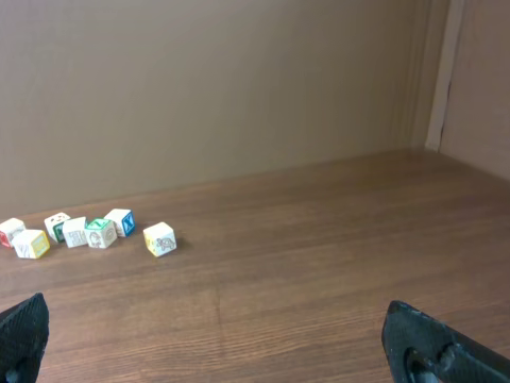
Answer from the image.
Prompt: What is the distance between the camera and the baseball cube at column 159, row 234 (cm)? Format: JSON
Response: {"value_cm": 44.1}

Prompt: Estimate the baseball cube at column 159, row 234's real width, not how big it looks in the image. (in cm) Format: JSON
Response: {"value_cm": 3.9}

